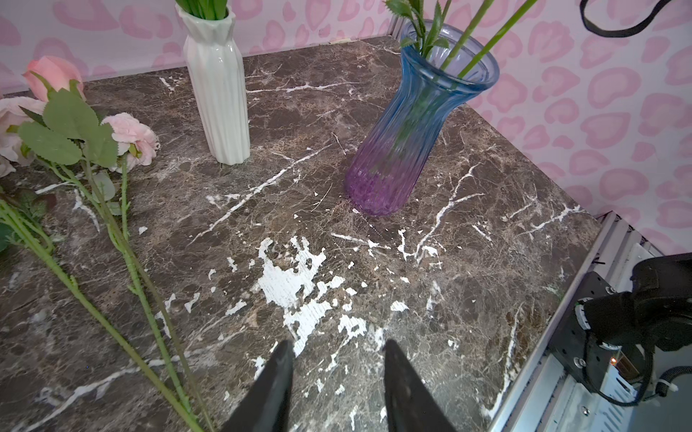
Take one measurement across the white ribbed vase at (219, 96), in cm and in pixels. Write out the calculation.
True span: about 17.7 cm
Endpoints: (206, 20), (232, 165)
Span in pixels = sqrt((232 - 206)^2 + (165 - 20)^2) = 147 px
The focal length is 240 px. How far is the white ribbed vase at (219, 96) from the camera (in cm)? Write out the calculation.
Distance from the camera = focal length * true span / span in pixels = 240 * 17.7 / 147 = 28.9 cm
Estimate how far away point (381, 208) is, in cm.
37.1
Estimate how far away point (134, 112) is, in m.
0.38
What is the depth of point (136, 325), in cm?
25.4
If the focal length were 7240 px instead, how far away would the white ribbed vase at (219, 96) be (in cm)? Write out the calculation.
Distance from the camera = focal length * true span / span in pixels = 7240 * 17.7 / 147 = 871.8 cm
